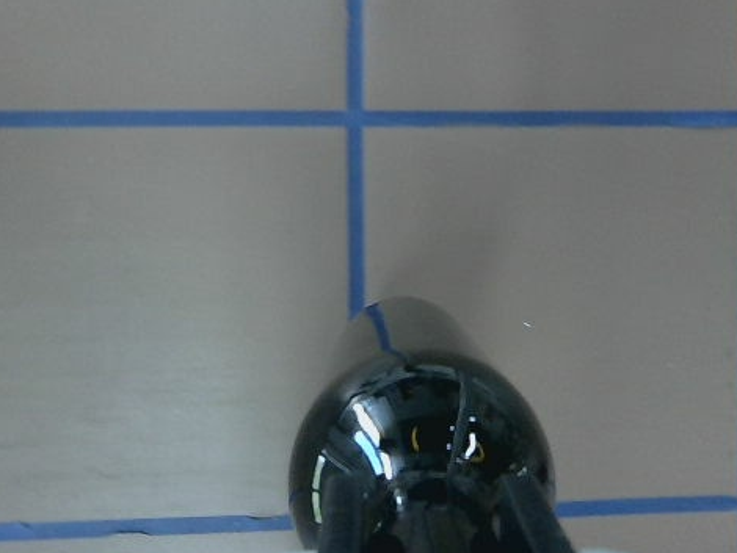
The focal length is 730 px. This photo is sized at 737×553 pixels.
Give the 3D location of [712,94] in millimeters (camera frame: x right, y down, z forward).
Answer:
(212, -112, 440)

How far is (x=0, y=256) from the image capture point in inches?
16.48

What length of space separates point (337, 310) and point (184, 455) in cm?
12.3

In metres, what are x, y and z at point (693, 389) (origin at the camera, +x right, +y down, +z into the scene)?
(0.199, 0.069, 0.444)

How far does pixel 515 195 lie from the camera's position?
1.425 feet

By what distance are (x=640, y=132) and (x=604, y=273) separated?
89mm

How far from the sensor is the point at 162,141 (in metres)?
0.422

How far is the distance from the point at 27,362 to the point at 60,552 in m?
0.111

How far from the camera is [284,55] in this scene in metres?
0.424

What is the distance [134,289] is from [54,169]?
3.24 inches

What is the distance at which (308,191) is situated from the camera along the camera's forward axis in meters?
0.427

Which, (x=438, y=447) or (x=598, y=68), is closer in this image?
(x=438, y=447)

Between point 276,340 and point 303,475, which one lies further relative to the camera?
point 276,340

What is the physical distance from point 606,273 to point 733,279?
0.264 feet

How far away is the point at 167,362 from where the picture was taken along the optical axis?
1.396 feet

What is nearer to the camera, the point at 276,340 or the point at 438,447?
the point at 438,447

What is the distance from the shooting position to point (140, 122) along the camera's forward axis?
1.381ft

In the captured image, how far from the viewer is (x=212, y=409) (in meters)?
0.428

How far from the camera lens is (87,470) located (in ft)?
1.393

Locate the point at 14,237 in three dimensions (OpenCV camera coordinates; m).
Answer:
(-0.203, -0.023, 0.419)

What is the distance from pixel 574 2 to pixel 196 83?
232 millimetres
